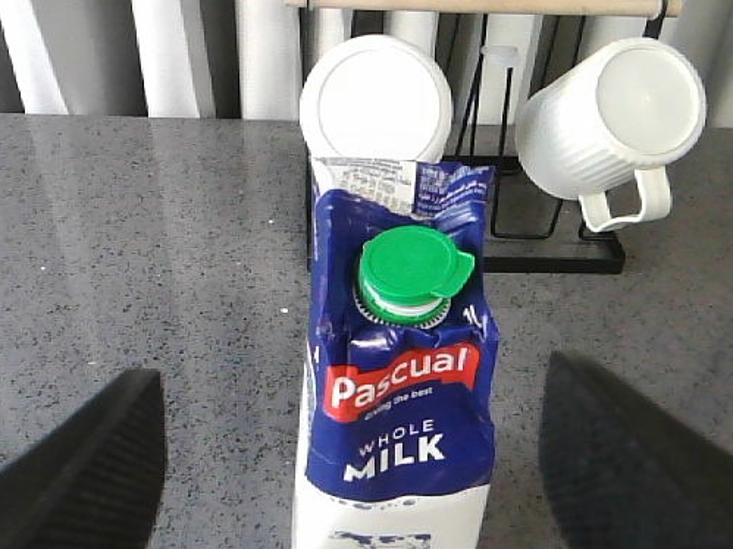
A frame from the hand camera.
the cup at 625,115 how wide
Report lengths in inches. 4.4 in
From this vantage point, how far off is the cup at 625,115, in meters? 0.404 m
